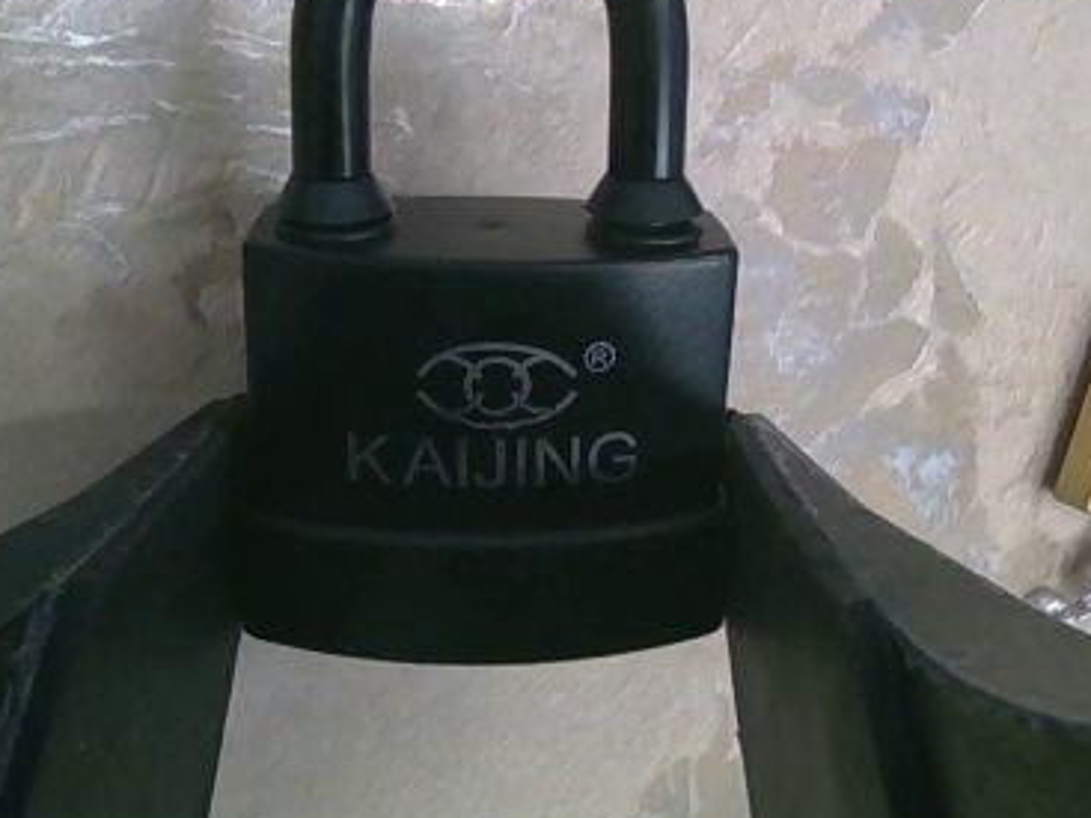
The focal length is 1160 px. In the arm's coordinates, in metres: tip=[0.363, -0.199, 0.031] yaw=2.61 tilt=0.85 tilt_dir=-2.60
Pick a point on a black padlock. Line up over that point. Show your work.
Black padlock: at (489, 376)
Spot straight below the gripper: (487, 441)
Offset right in the image ≈ -0.014 m
Offset up in the image ≈ 0.015 m
Image right, in the arm's axes = (cos(yaw), sin(yaw)) = (cos(2.61), sin(2.61)) = (-0.862, 0.507)
Image up, in the arm's axes = (-sin(yaw), cos(yaw)) = (-0.507, -0.862)
Move = offset right × image right + offset up × image up = -0.014 × (-0.862, 0.507) + 0.015 × (-0.507, -0.862) = (0.004, -0.020) m
Target = tip + move = (0.363, -0.199) + (0.004, -0.020) = (0.367, -0.219) m
Length of the move = √(0.004² + (-0.020)²) = 0.02040 m
Already lined up (within 0.02 m)? 0.02040 ≥ 0.02, so no
